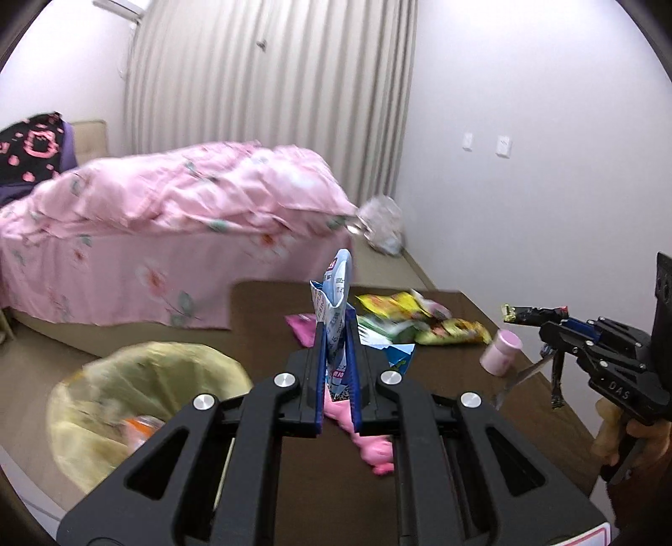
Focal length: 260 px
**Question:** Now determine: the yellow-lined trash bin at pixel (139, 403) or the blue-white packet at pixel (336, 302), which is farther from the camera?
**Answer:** My answer is the yellow-lined trash bin.

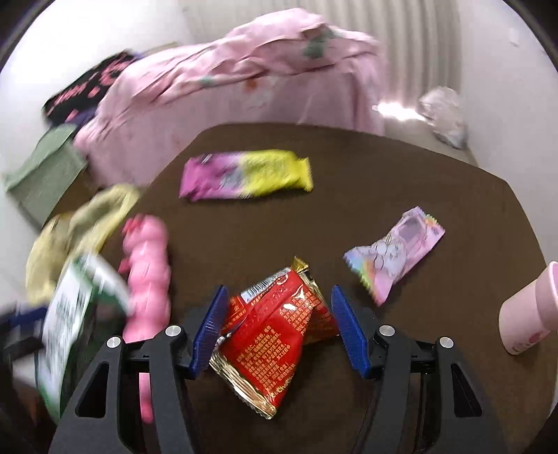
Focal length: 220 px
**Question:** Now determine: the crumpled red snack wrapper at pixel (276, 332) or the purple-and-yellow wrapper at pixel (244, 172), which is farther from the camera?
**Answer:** My answer is the purple-and-yellow wrapper.

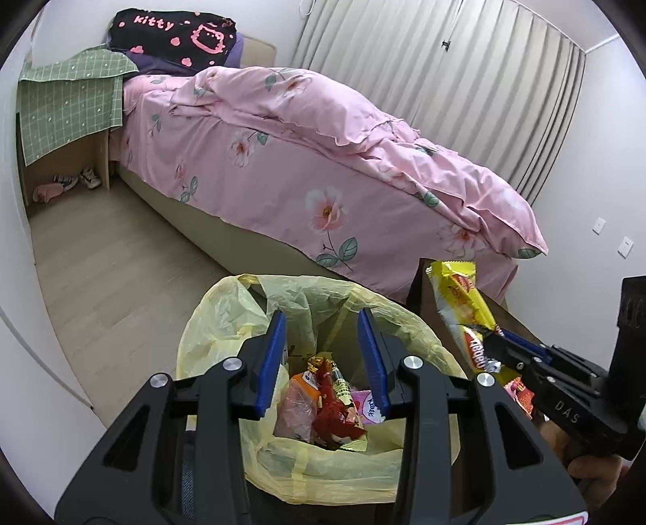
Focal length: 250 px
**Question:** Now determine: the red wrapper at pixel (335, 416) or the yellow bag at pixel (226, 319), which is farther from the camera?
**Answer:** My answer is the red wrapper.

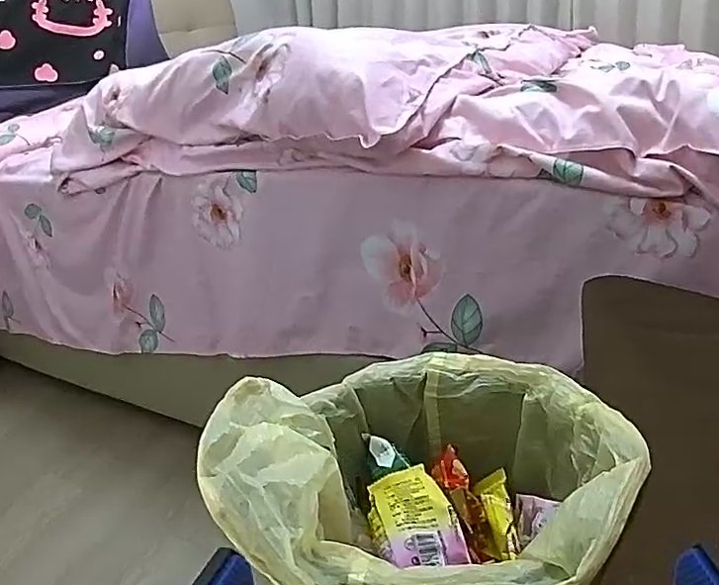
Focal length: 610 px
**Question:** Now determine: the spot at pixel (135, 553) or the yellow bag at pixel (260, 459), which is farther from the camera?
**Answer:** My answer is the spot at pixel (135, 553).

